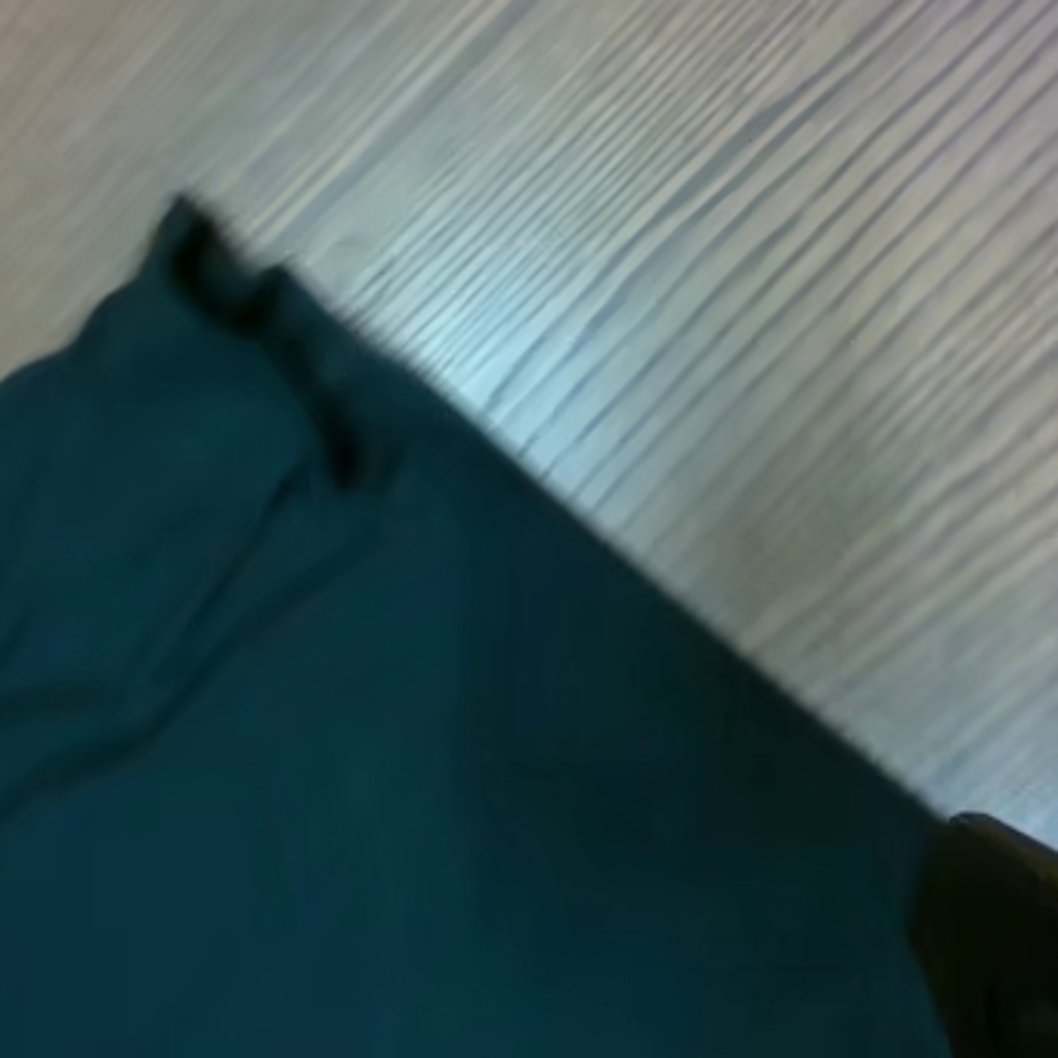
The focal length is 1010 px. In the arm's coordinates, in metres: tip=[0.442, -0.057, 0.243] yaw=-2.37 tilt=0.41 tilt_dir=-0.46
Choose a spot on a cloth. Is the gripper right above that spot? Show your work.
Cloth: pixel (388, 793)
Going straight down, the gripper lands at: (554, 573)
Gap right in the picture ≈ -0.056 m
Gap up in the picture ≈ -0.079 m
Picture right, in the arm's axes = (cos(yaw), sin(yaw)) = (cos(-2.37), sin(-2.37)) = (-0.717, -0.697)
Picture up, in the arm's axes = (-sin(yaw), cos(yaw)) = (0.697, -0.717)
Move = gap right × picture right + gap up × picture up = -0.056 × (-0.717, -0.697) + (-0.079) × (0.697, -0.717) = (-0.015, 0.096) m
New position = tip + move = (0.442, -0.057) + (-0.015, 0.096) = (0.427, 0.039) m
Length of the move = √((-0.015)² + 0.096²) = 0.097 m
Lined up (within 0.02 m)? 0.097 ≥ 0.02, so no
